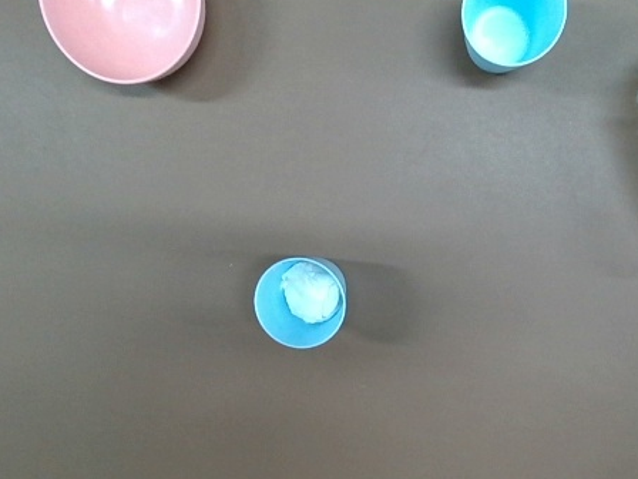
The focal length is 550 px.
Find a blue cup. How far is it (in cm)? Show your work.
Pixel: (285, 327)
Endpoints: (255, 302), (345, 302)
Size in pixels = 345 - 255 = 90 px
Real size ~ 7.9 cm
Distance from the camera = focal length * real size / size in pixels = 550 * 7.9 / 90 = 48.3 cm
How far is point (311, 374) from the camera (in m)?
0.553
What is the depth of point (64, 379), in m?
0.570
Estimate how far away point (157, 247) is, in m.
0.535
